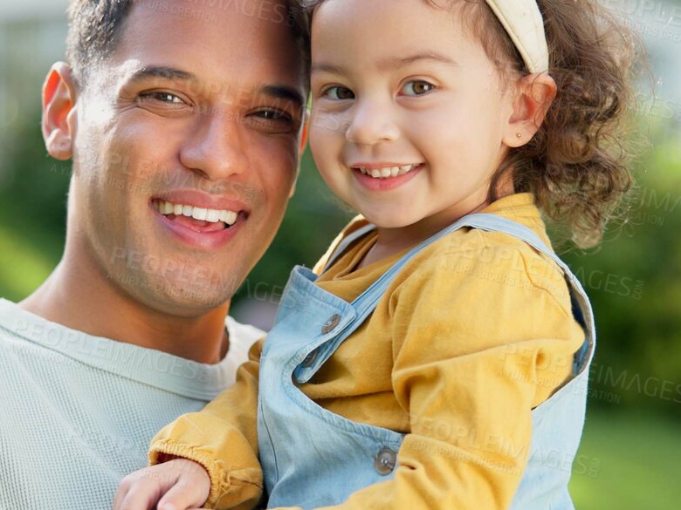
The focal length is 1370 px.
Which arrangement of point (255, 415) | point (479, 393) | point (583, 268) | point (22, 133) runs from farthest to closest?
point (22, 133)
point (583, 268)
point (255, 415)
point (479, 393)

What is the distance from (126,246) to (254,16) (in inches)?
18.1

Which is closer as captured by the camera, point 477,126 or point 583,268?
point 477,126

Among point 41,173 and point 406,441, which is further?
point 41,173

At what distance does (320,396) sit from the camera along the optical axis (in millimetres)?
2088

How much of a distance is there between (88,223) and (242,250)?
0.28m

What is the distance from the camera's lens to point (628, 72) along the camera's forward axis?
2460mm

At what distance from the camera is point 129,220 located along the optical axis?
2392 mm

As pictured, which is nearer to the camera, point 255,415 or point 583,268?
point 255,415

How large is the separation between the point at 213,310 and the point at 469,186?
64 cm

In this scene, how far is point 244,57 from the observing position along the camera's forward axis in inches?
92.9

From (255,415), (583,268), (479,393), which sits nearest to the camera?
(479,393)

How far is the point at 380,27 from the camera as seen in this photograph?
2121mm

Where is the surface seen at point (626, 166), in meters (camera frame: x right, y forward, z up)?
(0.51, 2.53, 0.16)

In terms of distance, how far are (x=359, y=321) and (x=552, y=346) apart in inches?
11.7

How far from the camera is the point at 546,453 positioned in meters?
2.04

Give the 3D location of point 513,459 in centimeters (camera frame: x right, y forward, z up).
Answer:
(23, 187, -28)

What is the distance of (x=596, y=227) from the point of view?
2538 millimetres

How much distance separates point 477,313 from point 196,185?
651mm

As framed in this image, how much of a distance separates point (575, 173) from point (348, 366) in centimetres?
61

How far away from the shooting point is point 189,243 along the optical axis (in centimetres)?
239

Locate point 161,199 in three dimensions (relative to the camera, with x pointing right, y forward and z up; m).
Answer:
(-0.31, 2.38, 0.10)

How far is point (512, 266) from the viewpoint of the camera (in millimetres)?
1991
